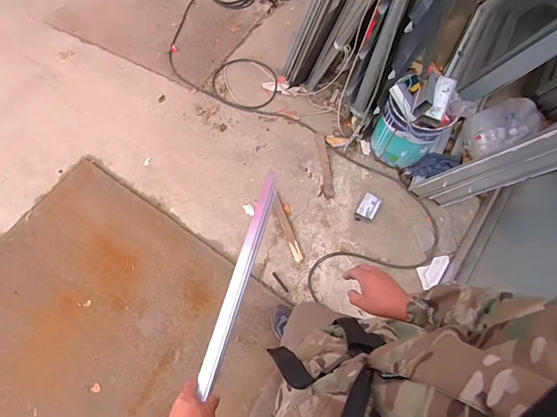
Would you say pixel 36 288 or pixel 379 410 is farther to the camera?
pixel 36 288

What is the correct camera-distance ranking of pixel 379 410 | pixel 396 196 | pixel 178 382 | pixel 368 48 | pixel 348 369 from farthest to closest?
pixel 396 196, pixel 368 48, pixel 178 382, pixel 348 369, pixel 379 410

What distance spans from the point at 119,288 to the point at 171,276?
0.23 metres

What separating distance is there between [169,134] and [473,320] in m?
1.73

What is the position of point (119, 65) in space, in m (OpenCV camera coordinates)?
(-0.958, -0.865, 2.048)

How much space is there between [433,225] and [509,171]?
1.413 ft

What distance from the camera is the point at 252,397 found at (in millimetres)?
1325

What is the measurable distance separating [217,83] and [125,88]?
52.9cm

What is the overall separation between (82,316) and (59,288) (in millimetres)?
185

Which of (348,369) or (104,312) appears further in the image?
(104,312)

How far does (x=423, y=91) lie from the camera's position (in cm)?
146.9

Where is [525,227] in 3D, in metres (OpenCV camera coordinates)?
(1.069, 0.080, 1.560)

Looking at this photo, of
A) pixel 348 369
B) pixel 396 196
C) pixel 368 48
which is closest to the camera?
pixel 348 369

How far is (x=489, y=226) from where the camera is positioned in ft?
5.37

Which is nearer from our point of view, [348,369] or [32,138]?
[348,369]

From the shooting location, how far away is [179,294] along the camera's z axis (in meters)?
1.48

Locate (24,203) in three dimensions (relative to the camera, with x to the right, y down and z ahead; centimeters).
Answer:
(-125.5, -2.3, 167.8)

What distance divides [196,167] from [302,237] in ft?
2.14

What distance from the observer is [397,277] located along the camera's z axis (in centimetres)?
156.0

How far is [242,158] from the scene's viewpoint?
180.4cm

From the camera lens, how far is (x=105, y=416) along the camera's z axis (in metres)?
1.31

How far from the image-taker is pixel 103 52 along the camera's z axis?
2082 millimetres

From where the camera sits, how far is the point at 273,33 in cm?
220.5
